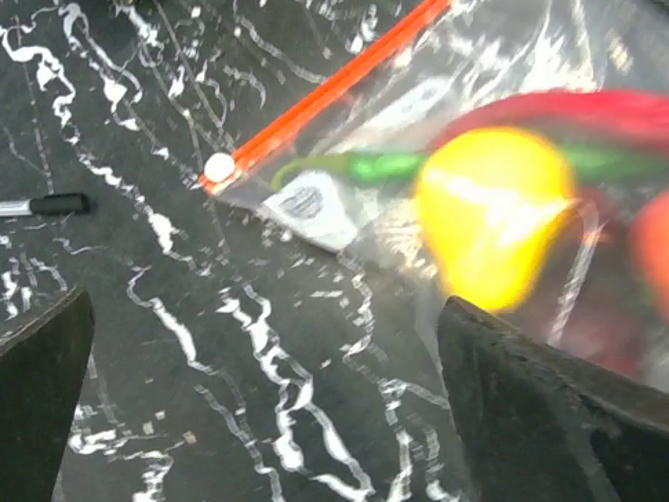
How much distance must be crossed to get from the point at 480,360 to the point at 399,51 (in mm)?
293

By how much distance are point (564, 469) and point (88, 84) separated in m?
0.409

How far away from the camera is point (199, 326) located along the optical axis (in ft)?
1.225

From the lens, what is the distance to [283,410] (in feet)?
1.179

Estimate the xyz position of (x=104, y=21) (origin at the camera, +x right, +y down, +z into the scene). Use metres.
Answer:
(-0.167, -0.167, 0.412)

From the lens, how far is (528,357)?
0.104 m

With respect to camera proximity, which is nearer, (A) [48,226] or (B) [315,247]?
(B) [315,247]

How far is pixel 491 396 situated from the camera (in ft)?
0.381

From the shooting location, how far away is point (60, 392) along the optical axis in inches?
4.91

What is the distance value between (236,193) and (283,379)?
120mm

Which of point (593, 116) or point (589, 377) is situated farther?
point (593, 116)

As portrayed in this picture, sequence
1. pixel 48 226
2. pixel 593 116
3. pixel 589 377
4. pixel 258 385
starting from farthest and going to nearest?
1. pixel 48 226
2. pixel 258 385
3. pixel 593 116
4. pixel 589 377

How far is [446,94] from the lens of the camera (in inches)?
14.47

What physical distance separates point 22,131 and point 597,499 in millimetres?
438

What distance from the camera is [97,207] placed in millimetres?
394

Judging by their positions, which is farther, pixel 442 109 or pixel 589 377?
pixel 442 109

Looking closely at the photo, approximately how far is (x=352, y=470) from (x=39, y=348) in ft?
0.882

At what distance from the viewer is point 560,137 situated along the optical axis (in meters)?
0.331

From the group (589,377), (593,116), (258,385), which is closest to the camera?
(589,377)

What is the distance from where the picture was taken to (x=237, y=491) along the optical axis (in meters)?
0.358

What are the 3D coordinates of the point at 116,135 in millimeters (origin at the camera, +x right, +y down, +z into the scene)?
(-152, -80, 399)

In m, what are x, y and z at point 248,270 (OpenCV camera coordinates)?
(-0.054, 0.012, 0.373)

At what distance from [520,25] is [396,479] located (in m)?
0.276
